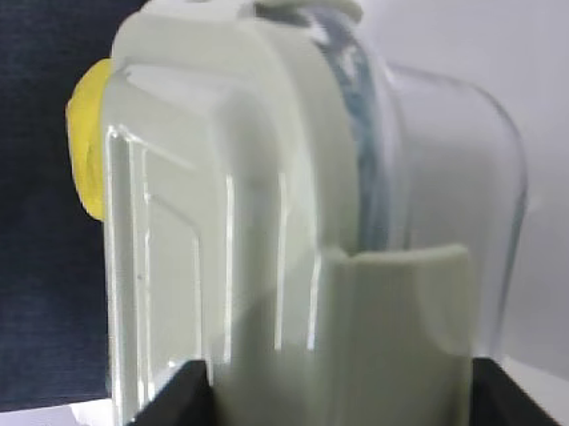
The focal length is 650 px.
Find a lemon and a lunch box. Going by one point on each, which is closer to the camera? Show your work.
Lemon: at (88, 136), depth ≈ 25.1 cm
Lunch box: at (261, 237), depth ≈ 9.7 cm
Comparison: 9.7 < 25.1
Closer to the camera: lunch box
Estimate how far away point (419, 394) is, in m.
0.098
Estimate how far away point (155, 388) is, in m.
0.151
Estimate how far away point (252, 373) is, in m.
0.103
